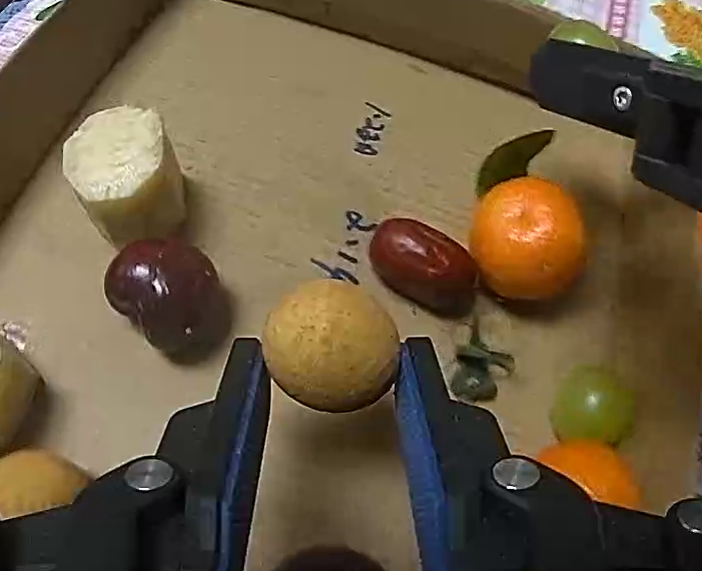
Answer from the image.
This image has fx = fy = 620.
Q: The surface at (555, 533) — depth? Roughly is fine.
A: Roughly 3 in.
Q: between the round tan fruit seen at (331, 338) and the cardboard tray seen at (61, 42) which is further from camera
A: The cardboard tray, it's more distant.
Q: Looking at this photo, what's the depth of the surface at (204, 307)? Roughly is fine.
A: Roughly 6 in.
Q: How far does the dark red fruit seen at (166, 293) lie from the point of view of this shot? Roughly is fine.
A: It's about 6 in away.
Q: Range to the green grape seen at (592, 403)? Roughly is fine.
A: Roughly 6 in from the viewpoint.
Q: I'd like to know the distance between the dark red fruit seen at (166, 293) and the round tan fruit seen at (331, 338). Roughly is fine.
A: They're about 2 in apart.
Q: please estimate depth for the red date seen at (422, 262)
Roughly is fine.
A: Maybe 6 in.
